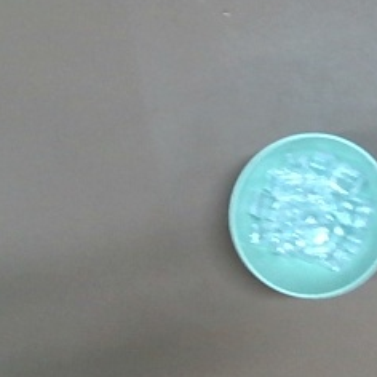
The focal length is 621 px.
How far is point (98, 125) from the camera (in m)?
0.539
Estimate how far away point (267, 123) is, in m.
0.548
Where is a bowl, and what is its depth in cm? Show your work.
Position in the image: (250, 250)
Edges: (313, 133), (313, 298)
Size in the image = 298 - 133 = 165 px
True size ≈ 13.7 cm
Depth = focal length · true size / size in the image = 621 · 13.7 / 165 = 51.6 cm
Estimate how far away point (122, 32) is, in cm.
53.6
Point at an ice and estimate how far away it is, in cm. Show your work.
Position in the image: (313, 208)
Edges: (260, 191), (367, 222)
Size in the image = √((367 - 260)² + (222 - 191)²) = 111 px
True size ≈ 9.5 cm
Depth = focal length · true size / size in the image = 621 · 9.5 / 111 = 53.1 cm
